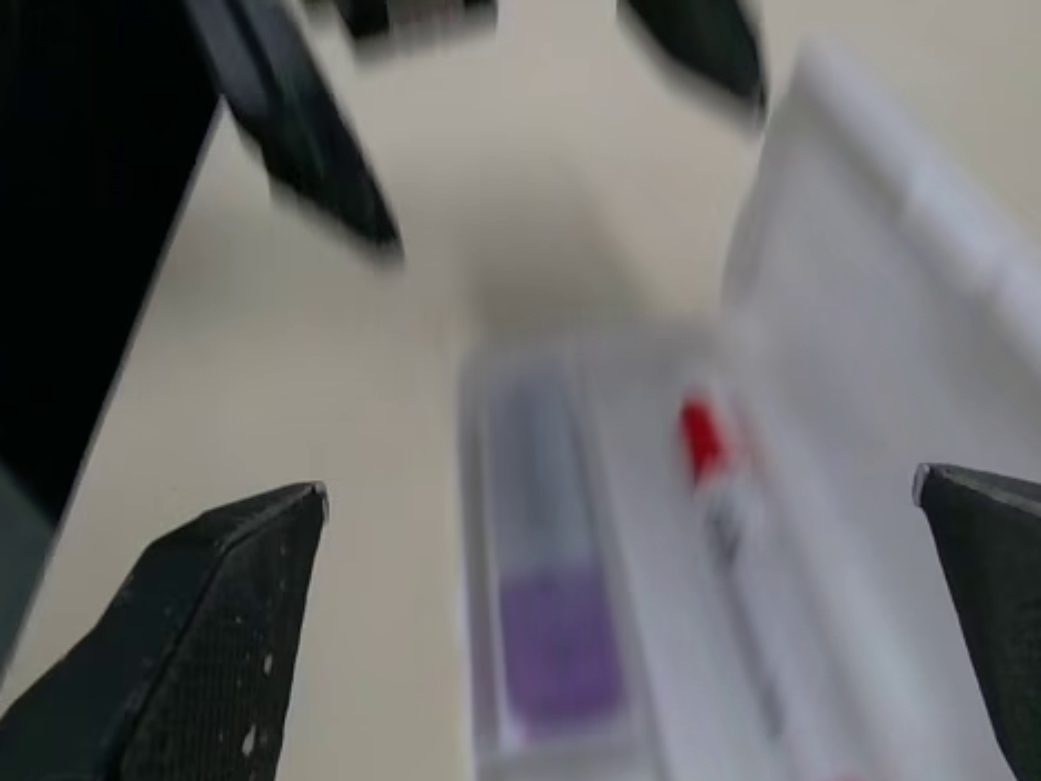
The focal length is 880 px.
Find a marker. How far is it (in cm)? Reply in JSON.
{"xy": [781, 637], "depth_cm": 20.4}
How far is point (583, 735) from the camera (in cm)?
19.5
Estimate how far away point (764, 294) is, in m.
0.25
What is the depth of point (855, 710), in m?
0.19
